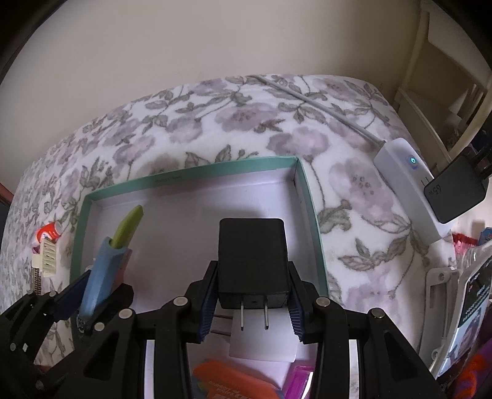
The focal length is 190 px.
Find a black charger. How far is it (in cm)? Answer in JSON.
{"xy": [253, 273], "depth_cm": 9.5}
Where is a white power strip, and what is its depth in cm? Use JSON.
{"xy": [397, 161], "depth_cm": 14.1}
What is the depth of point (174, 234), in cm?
15.9
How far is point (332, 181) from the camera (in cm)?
16.9
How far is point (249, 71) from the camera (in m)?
0.272
